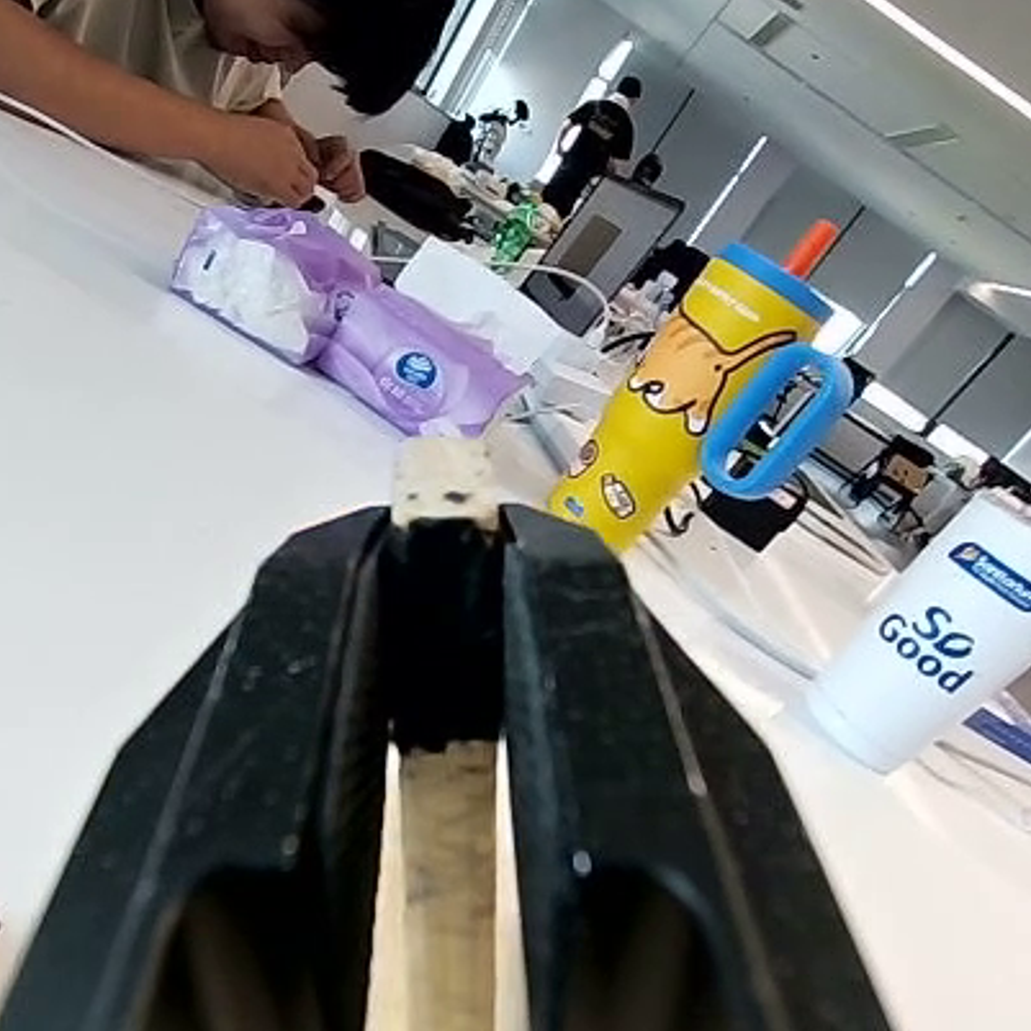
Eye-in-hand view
Does the tissue box at pixel <268, 271> surpass 6.9 cm in width?
A) No
B) Yes

B) Yes

